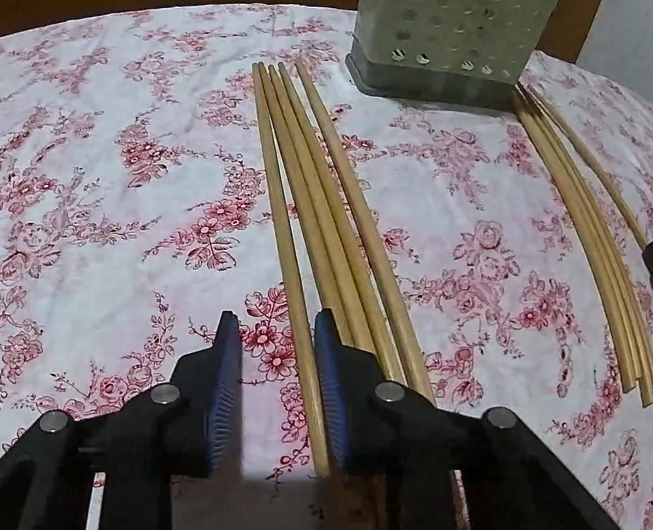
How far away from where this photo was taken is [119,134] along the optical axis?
17.3cm

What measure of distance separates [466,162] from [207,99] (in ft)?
0.519

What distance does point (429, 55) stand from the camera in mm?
208

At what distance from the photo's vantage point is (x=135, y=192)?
0.153 metres

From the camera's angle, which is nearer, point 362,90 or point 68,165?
point 68,165

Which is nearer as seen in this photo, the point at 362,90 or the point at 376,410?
the point at 376,410

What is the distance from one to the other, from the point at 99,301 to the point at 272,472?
0.089 meters

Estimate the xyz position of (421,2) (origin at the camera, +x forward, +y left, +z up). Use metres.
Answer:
(0.174, -0.061, 0.149)

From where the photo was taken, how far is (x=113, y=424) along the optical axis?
0.065 metres

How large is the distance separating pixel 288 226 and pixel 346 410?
9.5 cm

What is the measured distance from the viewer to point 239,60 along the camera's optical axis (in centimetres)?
22.9

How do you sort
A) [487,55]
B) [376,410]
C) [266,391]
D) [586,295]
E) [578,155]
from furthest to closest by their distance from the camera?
[578,155] > [487,55] > [586,295] > [266,391] > [376,410]

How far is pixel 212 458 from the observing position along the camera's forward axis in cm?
6.6

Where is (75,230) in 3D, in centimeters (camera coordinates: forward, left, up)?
(13.7, 10.9, 1.3)

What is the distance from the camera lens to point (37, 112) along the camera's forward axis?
0.571 ft

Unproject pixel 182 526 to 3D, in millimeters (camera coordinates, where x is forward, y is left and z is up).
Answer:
(90, 41, -84)

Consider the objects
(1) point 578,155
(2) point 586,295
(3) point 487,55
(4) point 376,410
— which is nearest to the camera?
(4) point 376,410

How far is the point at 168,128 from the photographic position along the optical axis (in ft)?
0.589

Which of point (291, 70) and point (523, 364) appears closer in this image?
point (523, 364)

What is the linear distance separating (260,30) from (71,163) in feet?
0.634

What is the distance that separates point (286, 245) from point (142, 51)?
0.208 meters

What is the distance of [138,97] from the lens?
193mm

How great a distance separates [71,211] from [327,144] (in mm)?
134
